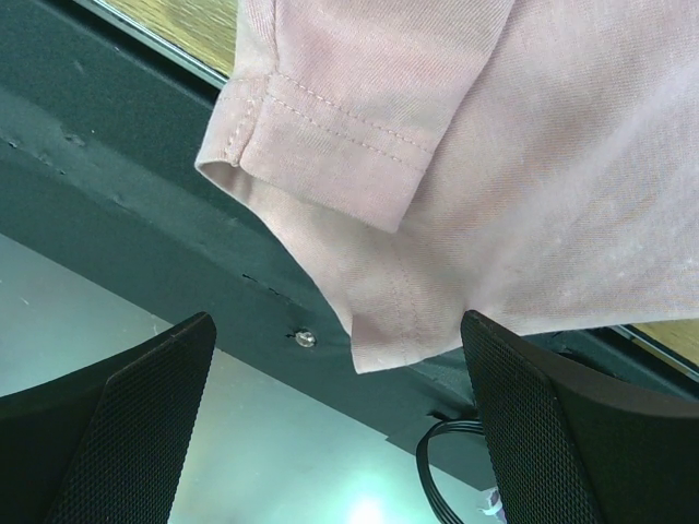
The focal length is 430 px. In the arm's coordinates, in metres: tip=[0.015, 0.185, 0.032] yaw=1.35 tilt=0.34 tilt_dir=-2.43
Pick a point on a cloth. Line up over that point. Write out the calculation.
Cloth: at (450, 157)
Spot straight below the gripper: (348, 288)
Error right in the picture ≈ 0.030 m
Error up in the picture ≈ 0.054 m
Picture right, in the arm's axes = (cos(yaw), sin(yaw)) = (cos(1.35), sin(1.35)) = (0.219, 0.976)
Picture up, in the arm's axes = (-sin(yaw), cos(yaw)) = (-0.976, 0.219)
Move = error right × picture right + error up × picture up = 0.030 × (0.219, 0.976) + 0.054 × (-0.976, 0.219) = (-0.046, 0.041) m
Target = tip + move = (0.015, 0.185) + (-0.046, 0.041) = (-0.031, 0.226) m
Length of the move = √((-0.046)² + 0.041²) = 0.062 m
Lined up already (within 0.02 m)? 0.062 ≥ 0.02, so no
